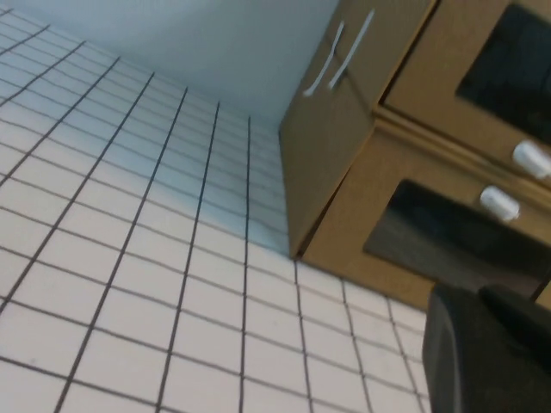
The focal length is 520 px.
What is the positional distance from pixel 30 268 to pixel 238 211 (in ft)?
0.687

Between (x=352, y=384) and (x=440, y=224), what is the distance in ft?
0.542

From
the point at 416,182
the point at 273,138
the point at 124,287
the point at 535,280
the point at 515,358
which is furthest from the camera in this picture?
the point at 273,138

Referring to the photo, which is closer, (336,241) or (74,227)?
(74,227)

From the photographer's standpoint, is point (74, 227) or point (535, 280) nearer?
point (74, 227)

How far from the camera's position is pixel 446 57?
0.389 meters

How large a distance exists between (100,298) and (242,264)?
126 mm

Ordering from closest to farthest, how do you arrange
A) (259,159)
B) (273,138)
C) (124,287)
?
(124,287) → (259,159) → (273,138)

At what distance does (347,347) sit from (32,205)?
246 millimetres

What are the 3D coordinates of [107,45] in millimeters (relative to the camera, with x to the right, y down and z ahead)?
(-219, -215, 680)

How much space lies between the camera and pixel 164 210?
0.434 m

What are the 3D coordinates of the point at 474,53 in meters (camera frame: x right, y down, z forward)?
(0.145, -0.116, 0.388)

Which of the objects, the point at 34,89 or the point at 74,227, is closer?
the point at 74,227

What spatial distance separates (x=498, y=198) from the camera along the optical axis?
435 millimetres

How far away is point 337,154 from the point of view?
45.0 cm

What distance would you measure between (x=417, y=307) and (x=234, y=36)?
0.406 meters

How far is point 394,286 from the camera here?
0.474m

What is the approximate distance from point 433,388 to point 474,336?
24 millimetres

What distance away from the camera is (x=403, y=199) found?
436mm

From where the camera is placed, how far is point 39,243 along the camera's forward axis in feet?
1.106

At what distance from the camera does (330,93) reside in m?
0.538

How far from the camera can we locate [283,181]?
1.941ft

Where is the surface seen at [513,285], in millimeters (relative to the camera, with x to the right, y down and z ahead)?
(215, 67, 480)
